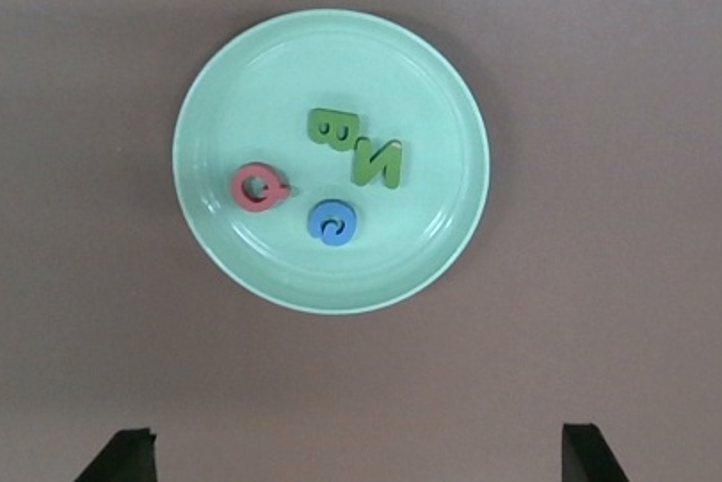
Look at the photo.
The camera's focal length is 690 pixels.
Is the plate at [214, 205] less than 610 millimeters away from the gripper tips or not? yes
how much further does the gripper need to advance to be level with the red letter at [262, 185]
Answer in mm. 300 millimeters
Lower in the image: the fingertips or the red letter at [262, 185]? the fingertips
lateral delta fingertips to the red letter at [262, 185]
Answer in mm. left: 81 millimeters
